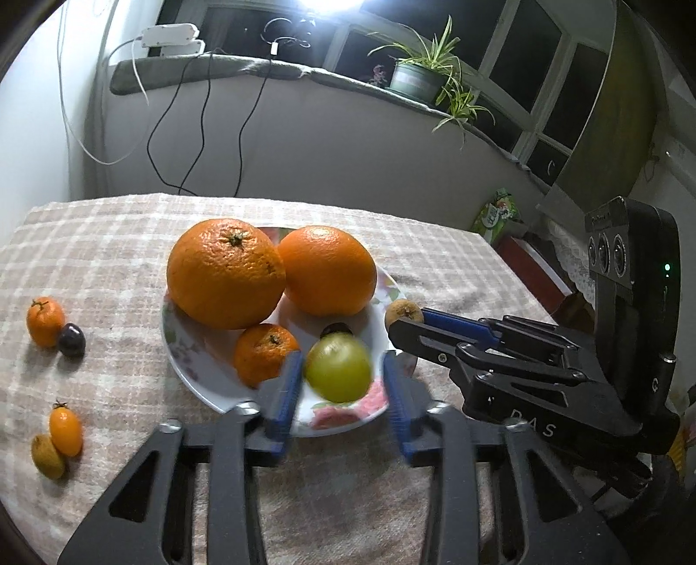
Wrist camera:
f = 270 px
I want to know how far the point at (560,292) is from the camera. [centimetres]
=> 66 centimetres.
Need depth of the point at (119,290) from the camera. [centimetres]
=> 16 centimetres.
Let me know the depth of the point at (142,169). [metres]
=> 0.41 metres.
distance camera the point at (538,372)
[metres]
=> 0.09 metres.
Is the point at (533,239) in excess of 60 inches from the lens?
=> No.
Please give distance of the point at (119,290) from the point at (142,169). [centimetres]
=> 43 centimetres.
